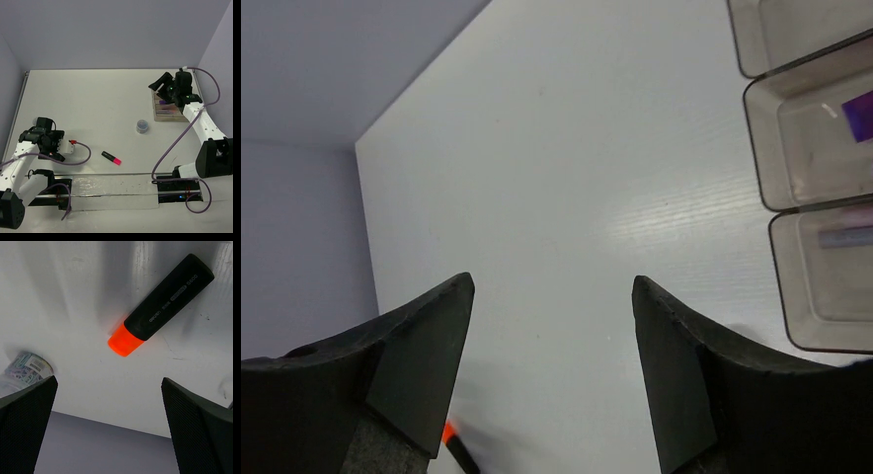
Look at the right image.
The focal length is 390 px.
[request] Looking down from my wrist, is the purple-capped highlighter @ column 848, row 239 off to my left? Answer yes or no.
[reply] no
[request] tcp to the purple-capped highlighter @ column 848, row 239 along the approach axis, how far
[reply] 7.4 cm
